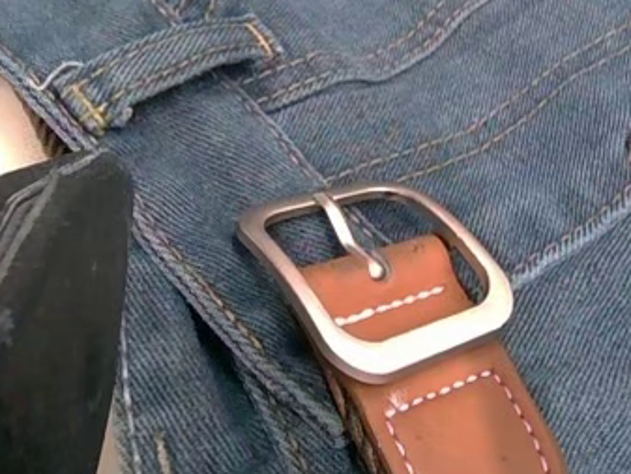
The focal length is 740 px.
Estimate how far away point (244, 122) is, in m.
0.178
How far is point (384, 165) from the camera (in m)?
0.172
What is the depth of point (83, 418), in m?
0.074
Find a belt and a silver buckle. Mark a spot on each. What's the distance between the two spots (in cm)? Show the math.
Belt: pixel (461, 456), depth ≈ 11.9 cm
Silver buckle: pixel (369, 362), depth ≈ 12.4 cm
Gap in the image plane ≈ 2.0 cm
Depth gap = 12.4 − 11.9 = 0.5 cm
Distance = √(gap in the image plane² + depth gap²) = √(2.0² + 0.5²) = 2.1 cm
